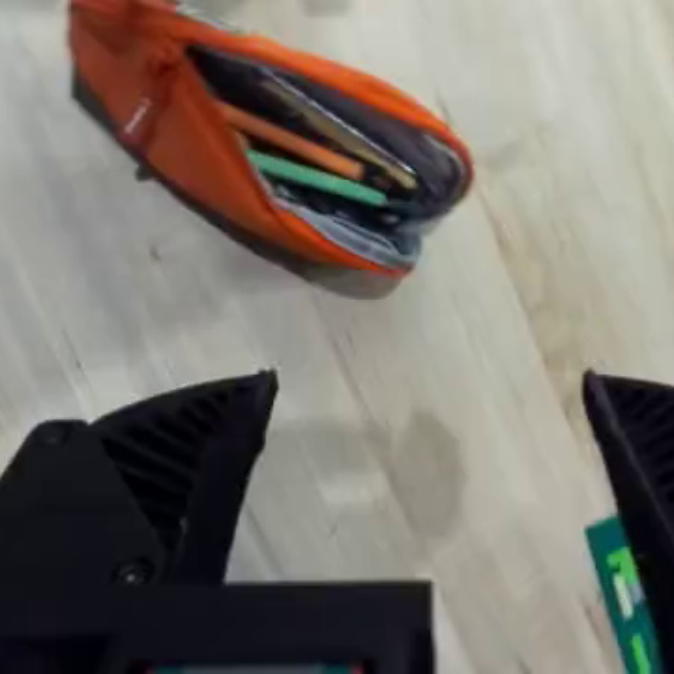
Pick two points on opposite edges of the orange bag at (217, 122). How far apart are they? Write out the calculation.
Real size ≈ 21.9 cm
Edges: (75, 69), (449, 209)
Size in pixels = √((449 - 75)² + (209 - 69)²) = 399 px
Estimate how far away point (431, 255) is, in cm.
46.9
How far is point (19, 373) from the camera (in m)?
0.39
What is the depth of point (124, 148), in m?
0.41
